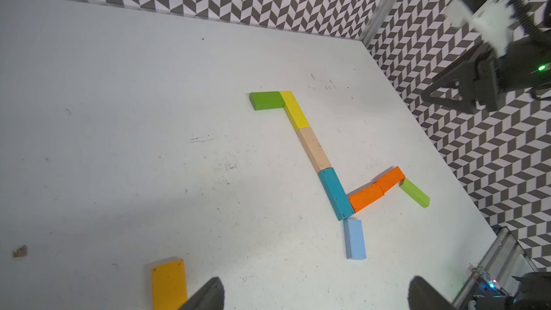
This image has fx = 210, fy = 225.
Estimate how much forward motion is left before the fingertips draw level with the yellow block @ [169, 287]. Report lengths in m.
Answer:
0.081 m
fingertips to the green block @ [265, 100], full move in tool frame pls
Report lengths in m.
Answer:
0.077 m left, then 0.005 m up, then 0.350 m forward
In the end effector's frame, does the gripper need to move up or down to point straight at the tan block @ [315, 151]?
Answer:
down
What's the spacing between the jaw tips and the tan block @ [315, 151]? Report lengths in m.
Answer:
0.315 m
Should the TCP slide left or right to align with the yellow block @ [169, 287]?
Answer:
left
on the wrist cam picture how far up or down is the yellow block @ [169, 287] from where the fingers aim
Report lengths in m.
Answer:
0.125 m down
